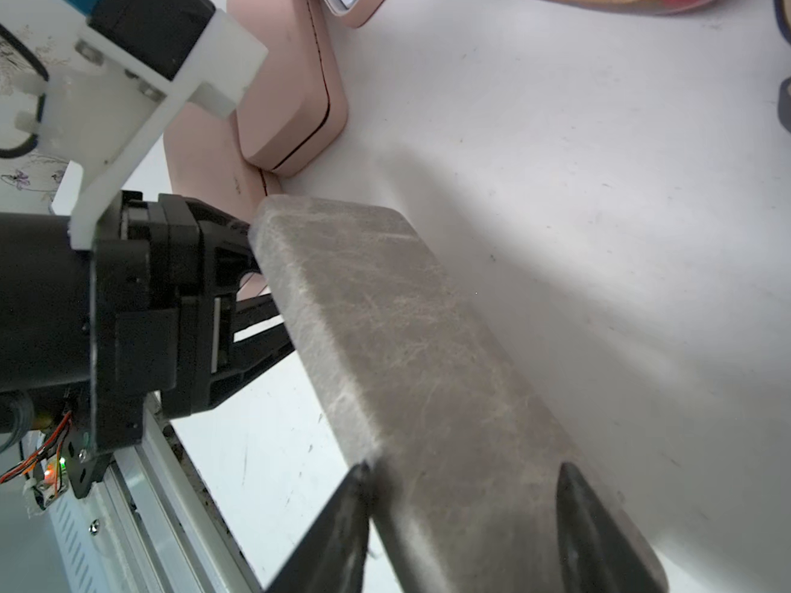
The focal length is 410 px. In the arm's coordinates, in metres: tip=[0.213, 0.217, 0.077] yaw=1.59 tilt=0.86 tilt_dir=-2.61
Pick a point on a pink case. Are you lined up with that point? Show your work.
Pink case: pixel (293, 106)
Going straight down, the gripper lands at: (455, 487)
Offset right in the image ≈ -0.134 m
Offset up in the image ≈ 0.165 m
Image right, in the arm's axes = (cos(yaw), sin(yaw)) = (cos(1.59), sin(1.59)) = (-0.019, 1.000)
Image up, in the arm's axes = (-sin(yaw), cos(yaw)) = (-1.000, -0.019)
Move = offset right × image right + offset up × image up = -0.134 × (-0.019, 1.000) + 0.165 × (-1.000, -0.019) = (-0.162, -0.137) m
Goal = tip + move = (0.213, 0.217) + (-0.162, -0.137) = (0.051, 0.080) m
Distance to move = √((-0.162)² + (-0.137)²) = 0.212 m
Lined up (within 0.02 m)? 0.212 ≥ 0.02, so no
